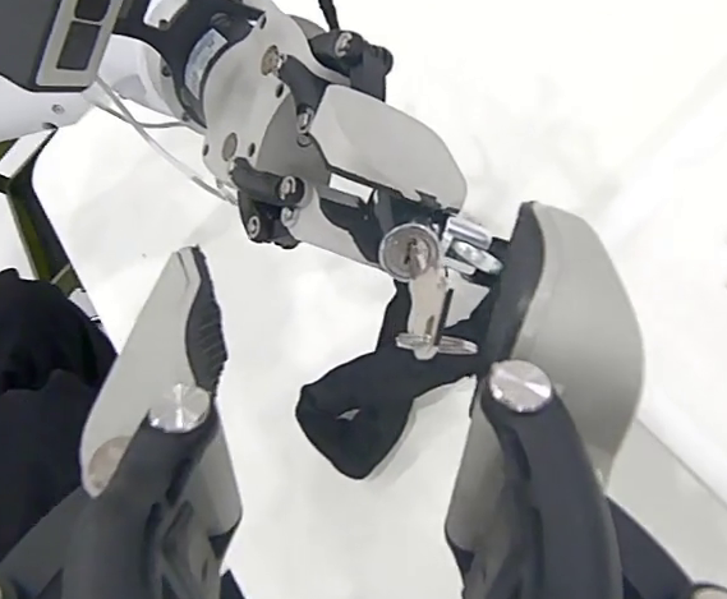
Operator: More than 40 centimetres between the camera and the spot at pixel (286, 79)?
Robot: no
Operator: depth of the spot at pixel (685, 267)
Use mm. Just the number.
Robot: 282
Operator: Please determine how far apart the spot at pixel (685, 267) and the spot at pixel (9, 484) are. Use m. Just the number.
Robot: 0.710
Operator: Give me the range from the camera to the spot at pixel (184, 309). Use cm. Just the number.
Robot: 11.3
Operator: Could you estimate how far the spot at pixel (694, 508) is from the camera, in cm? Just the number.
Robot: 29.7
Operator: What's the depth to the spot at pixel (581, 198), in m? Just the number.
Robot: 0.345
